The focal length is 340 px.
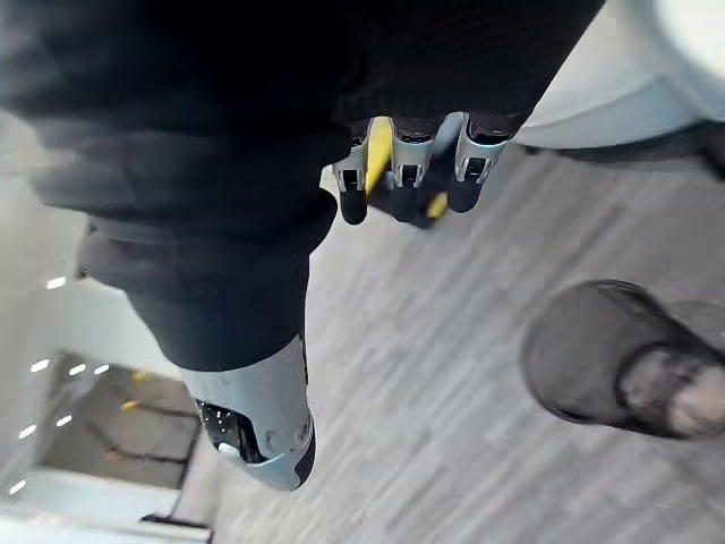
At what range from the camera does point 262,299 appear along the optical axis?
0.069m

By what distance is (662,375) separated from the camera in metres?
0.577

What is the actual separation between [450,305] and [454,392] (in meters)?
0.303

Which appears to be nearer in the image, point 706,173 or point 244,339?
point 244,339

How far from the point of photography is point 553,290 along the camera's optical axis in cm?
86.6

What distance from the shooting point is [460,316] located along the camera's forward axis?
112.1 cm

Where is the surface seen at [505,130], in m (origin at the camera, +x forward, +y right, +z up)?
(0.120, 0.054, 0.054)

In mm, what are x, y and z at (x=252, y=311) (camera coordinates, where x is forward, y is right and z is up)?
(69, -20, -5)

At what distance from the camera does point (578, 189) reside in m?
0.906

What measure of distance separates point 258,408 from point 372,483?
4.314ft

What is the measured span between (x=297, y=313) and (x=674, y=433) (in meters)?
0.759

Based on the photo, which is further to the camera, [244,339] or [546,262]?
[546,262]

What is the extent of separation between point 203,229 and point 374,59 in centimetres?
4.3

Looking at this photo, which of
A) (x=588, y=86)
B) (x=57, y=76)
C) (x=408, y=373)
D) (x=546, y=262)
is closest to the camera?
(x=57, y=76)

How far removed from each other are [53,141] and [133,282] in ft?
0.079

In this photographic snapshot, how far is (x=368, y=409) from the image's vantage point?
1397 millimetres

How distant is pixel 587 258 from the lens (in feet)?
2.663

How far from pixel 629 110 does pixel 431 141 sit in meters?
0.628

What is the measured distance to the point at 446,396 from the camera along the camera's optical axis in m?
1.047

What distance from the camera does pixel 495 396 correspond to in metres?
0.903

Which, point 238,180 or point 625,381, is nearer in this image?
point 238,180

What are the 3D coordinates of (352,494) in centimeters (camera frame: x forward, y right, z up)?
(128.2, -0.2, -79.0)

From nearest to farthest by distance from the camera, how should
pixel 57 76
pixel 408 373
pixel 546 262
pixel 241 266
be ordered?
1. pixel 57 76
2. pixel 241 266
3. pixel 546 262
4. pixel 408 373
